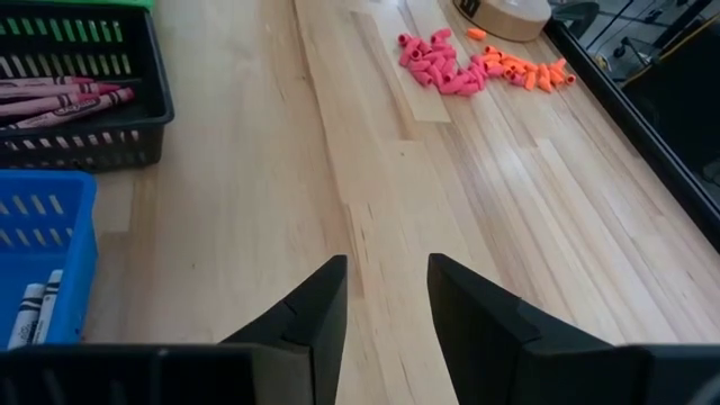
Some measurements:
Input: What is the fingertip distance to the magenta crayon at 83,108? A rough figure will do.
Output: About 25 centimetres.
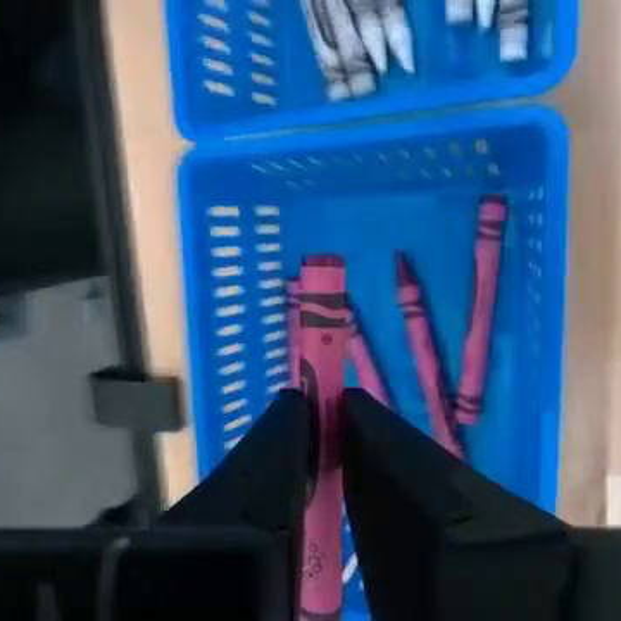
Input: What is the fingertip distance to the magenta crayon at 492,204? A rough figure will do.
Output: About 11 centimetres.
